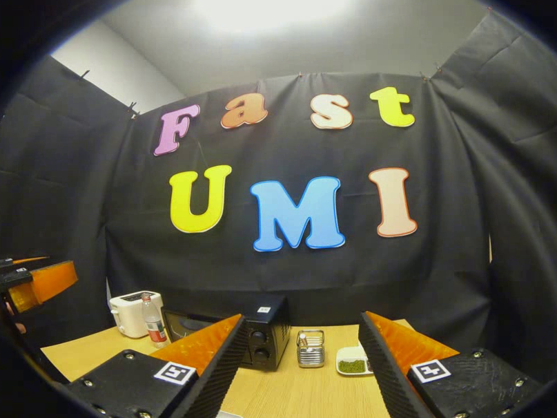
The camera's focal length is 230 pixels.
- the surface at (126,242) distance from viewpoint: 38 in
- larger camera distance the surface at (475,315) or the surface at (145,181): the surface at (145,181)
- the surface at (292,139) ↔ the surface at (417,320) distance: 39 in
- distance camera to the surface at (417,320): 25 in
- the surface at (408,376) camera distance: 2 in
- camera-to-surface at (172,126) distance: 43 in
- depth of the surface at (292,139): 36 in
